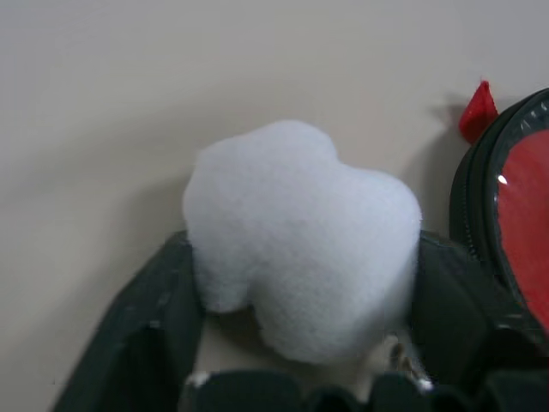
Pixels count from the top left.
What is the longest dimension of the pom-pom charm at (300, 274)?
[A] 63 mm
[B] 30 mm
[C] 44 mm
[A]
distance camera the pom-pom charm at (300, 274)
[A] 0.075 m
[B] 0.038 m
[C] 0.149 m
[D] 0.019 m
[A]
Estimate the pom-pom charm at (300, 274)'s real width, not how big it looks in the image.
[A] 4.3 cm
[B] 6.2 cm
[A]
